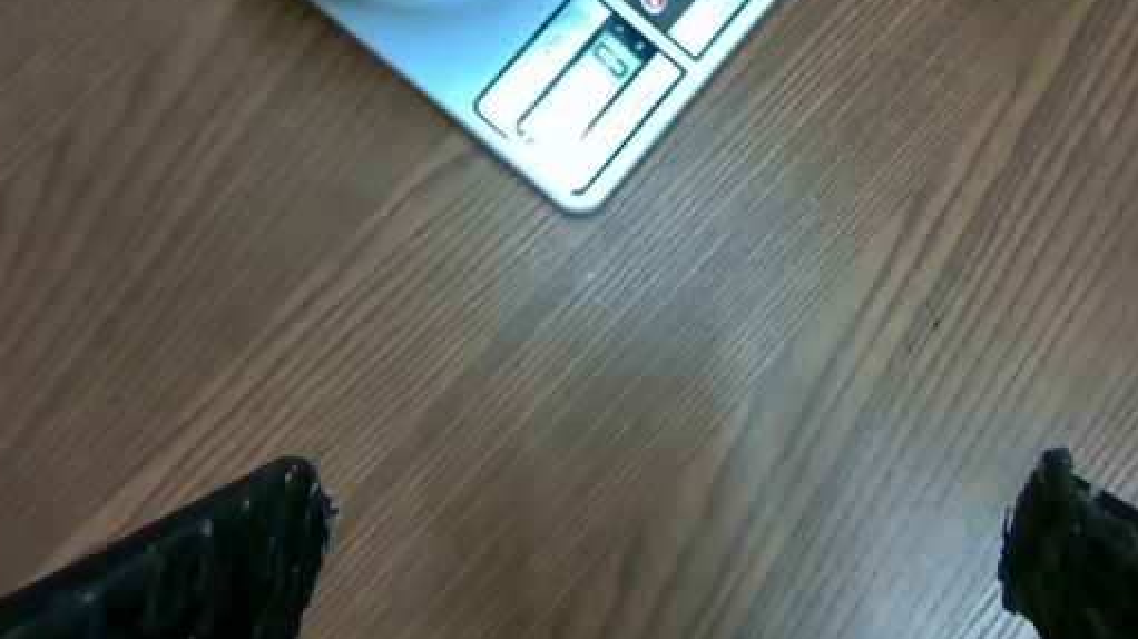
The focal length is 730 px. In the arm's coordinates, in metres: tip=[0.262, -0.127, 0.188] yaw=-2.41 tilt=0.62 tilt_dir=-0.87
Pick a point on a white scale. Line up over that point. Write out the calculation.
White scale: pixel (566, 45)
Going straight down, the gripper lands at: (665, 410)
Error right in the image ≈ -0.041 m
Error up in the image ≈ 0.142 m
Image right, in the arm's axes = (cos(yaw), sin(yaw)) = (cos(-2.41), sin(-2.41)) = (-0.744, -0.668)
Image up, in the arm's axes = (-sin(yaw), cos(yaw)) = (0.668, -0.744)
Move = error right * image right + error up * image up = -0.041 * (-0.744, -0.668) + 0.142 * (0.668, -0.744) = (0.125, -0.078) m
Target = tip + move = (0.262, -0.127) + (0.125, -0.078) = (0.387, -0.205) m
Length of the move = sqrt(0.125^2 + (-0.078)^2) = 0.147 m
Already lined up (within 0.02 m)? 0.147 >= 0.02, so no
